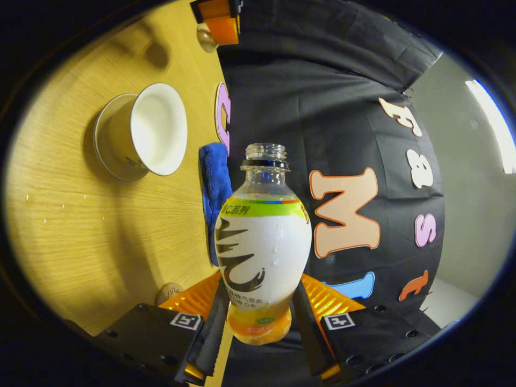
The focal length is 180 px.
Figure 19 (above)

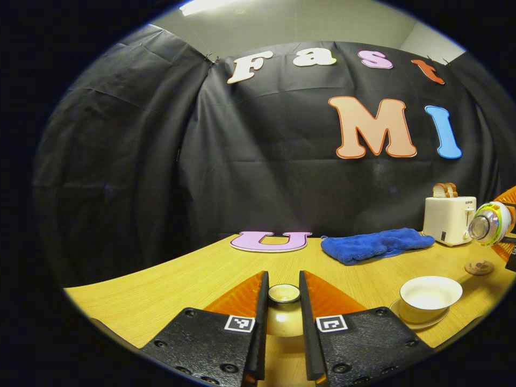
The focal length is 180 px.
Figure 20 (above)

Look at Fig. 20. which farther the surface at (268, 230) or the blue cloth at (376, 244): the surface at (268, 230)
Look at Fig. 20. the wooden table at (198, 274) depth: 13.3 in
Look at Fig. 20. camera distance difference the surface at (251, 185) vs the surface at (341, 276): 21.3 in
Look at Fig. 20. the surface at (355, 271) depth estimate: 12.4 in
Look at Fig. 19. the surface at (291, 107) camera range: 31.9 in
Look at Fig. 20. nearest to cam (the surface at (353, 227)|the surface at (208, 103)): the surface at (353, 227)
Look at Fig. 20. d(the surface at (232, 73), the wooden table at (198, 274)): 50.8 in
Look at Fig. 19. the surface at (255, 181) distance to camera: 4.0 in
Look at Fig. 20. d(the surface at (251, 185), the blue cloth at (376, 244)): 24.5 in
